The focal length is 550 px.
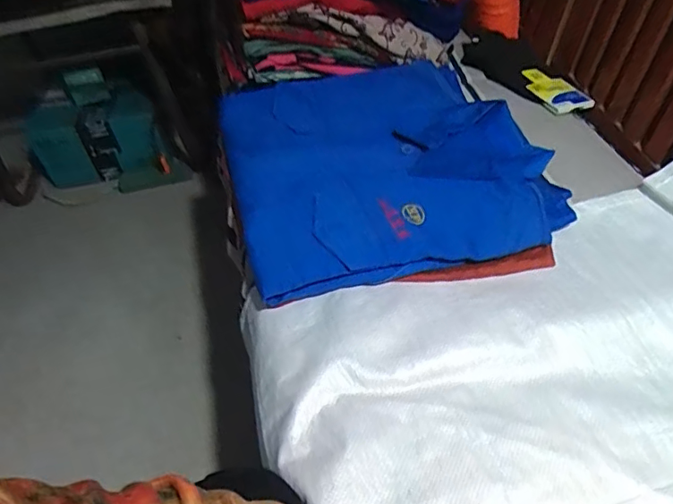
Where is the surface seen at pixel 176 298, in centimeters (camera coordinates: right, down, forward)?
(-32.7, 9.4, 112.3)

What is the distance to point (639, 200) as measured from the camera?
0.598m

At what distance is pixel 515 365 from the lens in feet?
1.568

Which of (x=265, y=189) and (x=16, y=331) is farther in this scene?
(x=16, y=331)

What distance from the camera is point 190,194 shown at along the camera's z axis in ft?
4.107

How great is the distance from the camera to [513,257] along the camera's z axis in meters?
0.547

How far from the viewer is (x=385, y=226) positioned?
558mm

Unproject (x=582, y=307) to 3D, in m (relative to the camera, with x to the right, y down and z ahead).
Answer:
(0.226, 0.052, 0.505)

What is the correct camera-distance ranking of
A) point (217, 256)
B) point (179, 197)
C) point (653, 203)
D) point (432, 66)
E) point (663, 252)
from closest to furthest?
1. point (663, 252)
2. point (653, 203)
3. point (432, 66)
4. point (217, 256)
5. point (179, 197)

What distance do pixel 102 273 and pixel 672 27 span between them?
1.103m

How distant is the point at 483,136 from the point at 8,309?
3.499ft

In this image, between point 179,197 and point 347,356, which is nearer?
point 347,356

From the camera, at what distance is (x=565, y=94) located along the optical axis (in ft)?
2.497

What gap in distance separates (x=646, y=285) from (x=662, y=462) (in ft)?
0.541

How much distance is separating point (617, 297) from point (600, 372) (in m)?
0.079

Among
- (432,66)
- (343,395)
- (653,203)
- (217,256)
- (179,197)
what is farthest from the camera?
(179,197)

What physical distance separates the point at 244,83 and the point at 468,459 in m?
0.575

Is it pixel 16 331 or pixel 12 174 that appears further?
pixel 12 174

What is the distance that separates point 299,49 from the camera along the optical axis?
73.3cm

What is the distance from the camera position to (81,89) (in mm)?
1252

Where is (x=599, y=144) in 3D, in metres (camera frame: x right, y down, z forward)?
(0.328, -0.135, 0.686)

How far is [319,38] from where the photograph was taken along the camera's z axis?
2.373 feet

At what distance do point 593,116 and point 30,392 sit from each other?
1.070 metres
